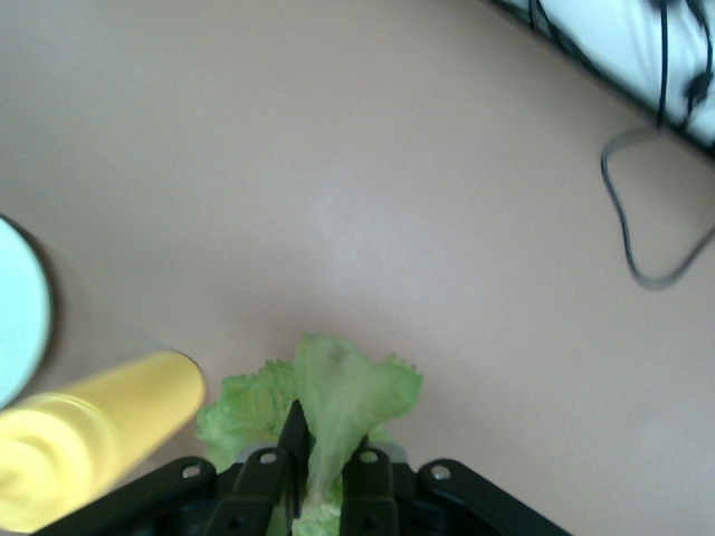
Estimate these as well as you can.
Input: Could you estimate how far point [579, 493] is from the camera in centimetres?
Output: 37 centimetres
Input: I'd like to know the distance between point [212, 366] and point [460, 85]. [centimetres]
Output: 33 centimetres
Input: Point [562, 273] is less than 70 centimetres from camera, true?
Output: yes
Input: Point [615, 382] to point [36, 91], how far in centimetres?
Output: 57 centimetres
